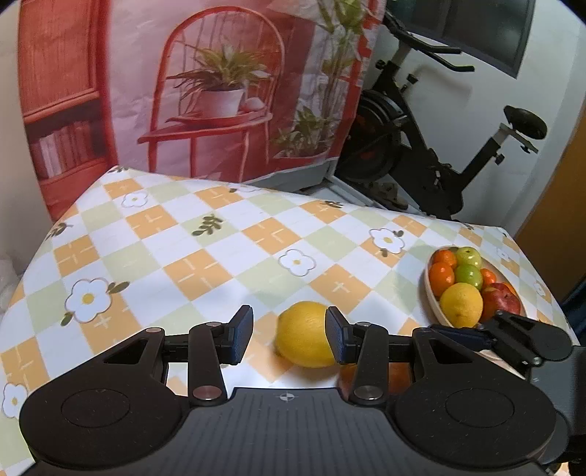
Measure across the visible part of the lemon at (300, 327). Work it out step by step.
Physical size ≈ 5.3 cm
Edges: (297, 302), (306, 367)
Size in the image = √((306 - 297)² + (367 - 302)²) = 66 px
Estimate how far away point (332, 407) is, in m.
0.06
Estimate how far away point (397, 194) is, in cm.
146.8
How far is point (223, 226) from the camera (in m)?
0.35
